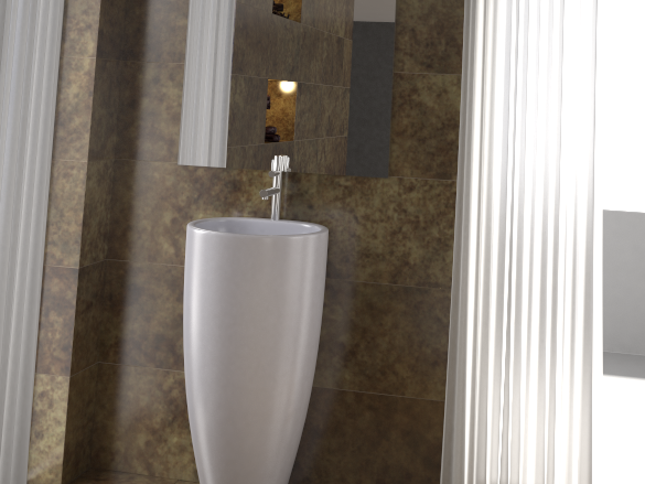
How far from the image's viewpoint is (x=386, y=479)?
11.3ft

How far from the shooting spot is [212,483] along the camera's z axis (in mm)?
3212

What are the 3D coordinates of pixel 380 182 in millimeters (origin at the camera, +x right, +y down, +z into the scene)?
(200, -200, 3324)

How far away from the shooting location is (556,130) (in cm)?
312

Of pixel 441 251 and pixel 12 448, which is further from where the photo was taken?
pixel 441 251

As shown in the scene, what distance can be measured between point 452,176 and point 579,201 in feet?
1.39

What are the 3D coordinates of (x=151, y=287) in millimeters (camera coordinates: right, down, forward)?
(-605, 147, 3577)

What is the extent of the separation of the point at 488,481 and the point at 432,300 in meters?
0.57

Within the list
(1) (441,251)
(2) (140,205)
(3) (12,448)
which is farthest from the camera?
(2) (140,205)

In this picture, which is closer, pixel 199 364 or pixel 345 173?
pixel 199 364

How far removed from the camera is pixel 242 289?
9.91 feet

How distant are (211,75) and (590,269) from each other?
146cm

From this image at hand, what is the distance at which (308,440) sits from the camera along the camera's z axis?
138 inches

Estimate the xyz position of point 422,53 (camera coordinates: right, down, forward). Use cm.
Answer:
(34, -63, 323)

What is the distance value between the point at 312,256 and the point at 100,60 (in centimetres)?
104

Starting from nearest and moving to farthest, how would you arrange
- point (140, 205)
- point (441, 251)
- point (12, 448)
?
point (12, 448) < point (441, 251) < point (140, 205)

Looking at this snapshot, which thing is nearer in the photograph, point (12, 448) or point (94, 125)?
point (12, 448)

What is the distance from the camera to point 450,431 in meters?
3.31

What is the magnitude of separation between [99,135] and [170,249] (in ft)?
1.57

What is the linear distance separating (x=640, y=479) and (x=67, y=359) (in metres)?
2.14

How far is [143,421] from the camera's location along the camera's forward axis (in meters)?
3.64

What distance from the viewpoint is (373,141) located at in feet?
10.8

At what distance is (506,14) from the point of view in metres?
3.10
